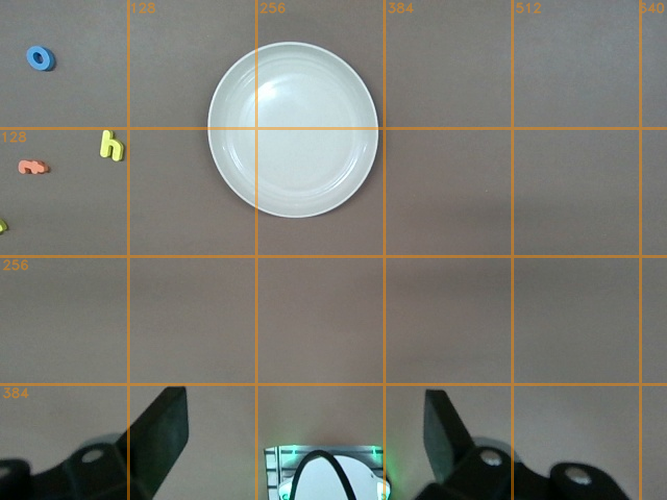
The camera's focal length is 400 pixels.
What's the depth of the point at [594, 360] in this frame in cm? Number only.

61.2

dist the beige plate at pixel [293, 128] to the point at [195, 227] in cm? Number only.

18.4

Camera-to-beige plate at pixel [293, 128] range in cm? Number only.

48.6

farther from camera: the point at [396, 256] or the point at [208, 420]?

point at [208, 420]

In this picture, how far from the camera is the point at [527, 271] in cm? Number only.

56.0

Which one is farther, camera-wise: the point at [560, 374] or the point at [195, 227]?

point at [560, 374]

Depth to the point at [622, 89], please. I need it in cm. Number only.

48.1

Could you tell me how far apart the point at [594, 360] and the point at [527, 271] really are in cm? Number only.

19.7

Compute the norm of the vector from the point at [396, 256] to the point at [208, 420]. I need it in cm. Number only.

39.9

